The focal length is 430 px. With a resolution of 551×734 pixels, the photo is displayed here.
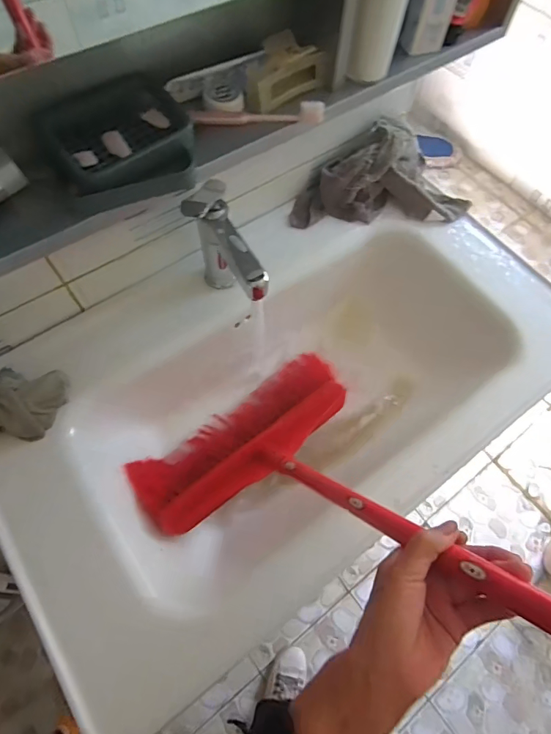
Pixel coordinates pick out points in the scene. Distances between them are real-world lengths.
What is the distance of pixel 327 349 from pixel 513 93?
4.886 ft

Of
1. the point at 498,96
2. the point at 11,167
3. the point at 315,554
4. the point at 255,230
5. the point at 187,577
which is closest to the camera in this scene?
the point at 11,167

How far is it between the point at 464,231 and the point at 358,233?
0.535 feet

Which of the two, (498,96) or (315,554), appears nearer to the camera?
(315,554)

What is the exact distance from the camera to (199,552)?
1.847 feet

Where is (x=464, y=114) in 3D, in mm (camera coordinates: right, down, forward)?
(772, -1029, 1734)

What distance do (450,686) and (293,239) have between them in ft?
3.75

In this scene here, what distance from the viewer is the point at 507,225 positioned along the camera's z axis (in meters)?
1.72

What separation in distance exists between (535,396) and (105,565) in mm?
587

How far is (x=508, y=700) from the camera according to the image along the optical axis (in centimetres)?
104.7

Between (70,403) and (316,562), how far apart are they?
14.26 inches

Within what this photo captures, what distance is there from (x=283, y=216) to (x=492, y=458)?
3.512 feet

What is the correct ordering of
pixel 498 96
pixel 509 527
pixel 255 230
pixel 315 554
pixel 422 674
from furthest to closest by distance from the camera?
pixel 498 96 → pixel 509 527 → pixel 255 230 → pixel 315 554 → pixel 422 674

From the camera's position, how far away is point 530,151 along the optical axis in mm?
1632

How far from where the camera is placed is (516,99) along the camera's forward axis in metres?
1.55

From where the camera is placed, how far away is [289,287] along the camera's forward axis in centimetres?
69.2

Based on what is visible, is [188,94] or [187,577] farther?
[187,577]

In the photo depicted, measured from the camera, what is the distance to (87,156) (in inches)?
14.23

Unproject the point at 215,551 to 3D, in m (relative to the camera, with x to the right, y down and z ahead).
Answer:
(-0.082, 0.250, 0.574)

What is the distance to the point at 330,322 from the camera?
2.369 ft

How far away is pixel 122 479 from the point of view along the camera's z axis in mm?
564

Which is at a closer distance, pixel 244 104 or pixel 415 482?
pixel 244 104

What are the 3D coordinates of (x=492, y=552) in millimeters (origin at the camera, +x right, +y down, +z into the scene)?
(156, 134, 306)
